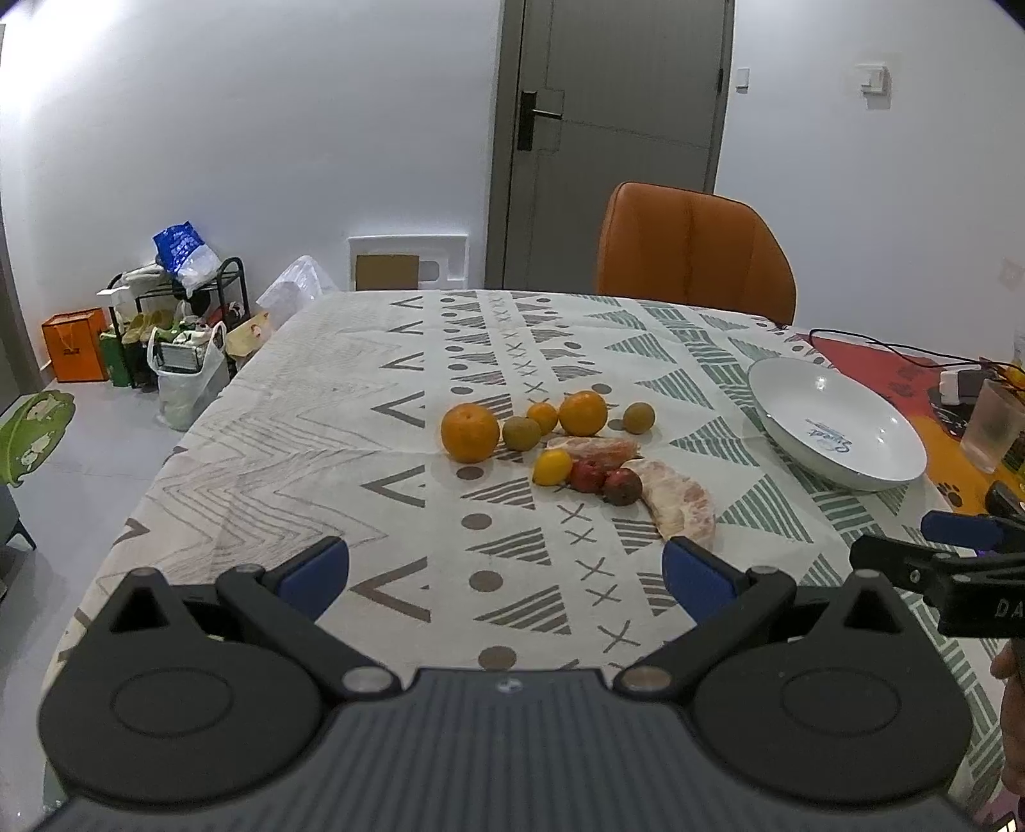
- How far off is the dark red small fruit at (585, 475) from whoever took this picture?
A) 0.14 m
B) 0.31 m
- B
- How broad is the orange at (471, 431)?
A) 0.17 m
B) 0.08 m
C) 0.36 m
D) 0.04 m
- D
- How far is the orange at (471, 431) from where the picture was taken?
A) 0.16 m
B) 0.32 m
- B
